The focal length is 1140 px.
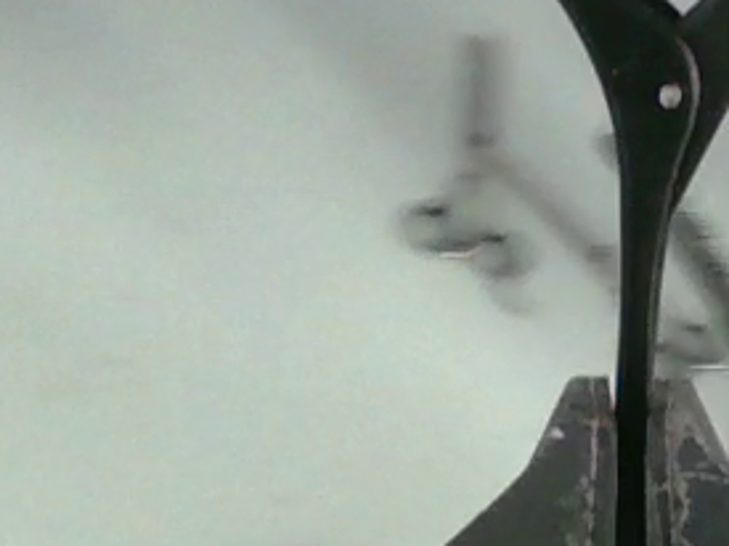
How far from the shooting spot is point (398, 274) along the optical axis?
1.704ft

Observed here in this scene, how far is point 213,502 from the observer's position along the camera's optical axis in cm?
44.5

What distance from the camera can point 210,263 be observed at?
1.628 feet

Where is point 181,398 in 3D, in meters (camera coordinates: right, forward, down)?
(-0.065, 0.463, 0.048)

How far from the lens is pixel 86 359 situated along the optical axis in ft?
1.510

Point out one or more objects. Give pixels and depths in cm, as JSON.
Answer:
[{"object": "thin black clip", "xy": [666, 88], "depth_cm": 10.8}]

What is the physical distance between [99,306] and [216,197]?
0.071 metres

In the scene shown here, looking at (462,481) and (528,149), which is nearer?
(462,481)

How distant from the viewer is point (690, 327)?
55.2 centimetres

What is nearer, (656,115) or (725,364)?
(656,115)

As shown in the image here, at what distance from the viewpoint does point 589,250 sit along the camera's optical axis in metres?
0.559

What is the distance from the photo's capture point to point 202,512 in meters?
0.443

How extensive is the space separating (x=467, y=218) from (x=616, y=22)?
439 millimetres

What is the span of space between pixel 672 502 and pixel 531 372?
421 mm

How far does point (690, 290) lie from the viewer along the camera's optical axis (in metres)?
0.565

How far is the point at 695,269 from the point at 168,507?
28.5 centimetres

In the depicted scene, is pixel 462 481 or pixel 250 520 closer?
pixel 250 520

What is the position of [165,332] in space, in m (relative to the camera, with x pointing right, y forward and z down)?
(-0.073, 0.475, 0.023)
